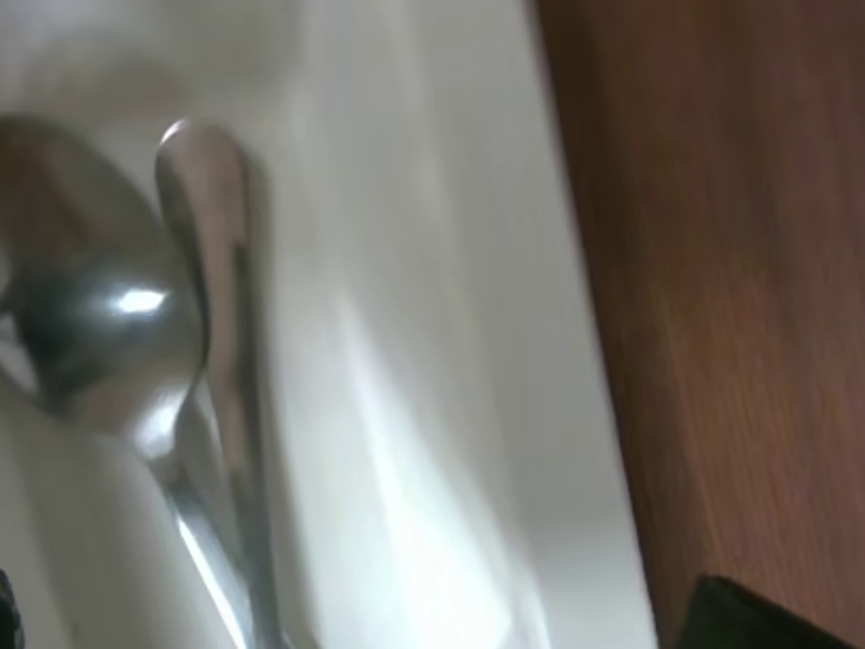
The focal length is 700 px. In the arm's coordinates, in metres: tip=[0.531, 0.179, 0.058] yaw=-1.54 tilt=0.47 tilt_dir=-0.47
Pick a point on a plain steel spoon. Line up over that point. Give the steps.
Plain steel spoon: pixel (71, 285)
Spot straight below the gripper: (281, 502)
Error right in the image ≈ -0.044 m
Error up in the image ≈ 0.047 m
Image right, in the arm's axes = (cos(yaw), sin(yaw)) = (cos(-1.54), sin(-1.54)) = (0.031, -1.000)
Image up, in the arm's axes = (-sin(yaw), cos(yaw)) = (1.000, 0.031)
Move = error right · image right + error up · image up = -0.044 · (0.031, -1.000) + 0.047 · (1.000, 0.031) = (0.046, 0.045) m
Target = tip + move = (0.531, 0.179) + (0.046, 0.045) = (0.577, 0.224) m
Length of the move = √(0.046² + 0.045²) = 0.064 m
Lined up to begin with (within 0.02 m)? 0.064 ≥ 0.02, so no
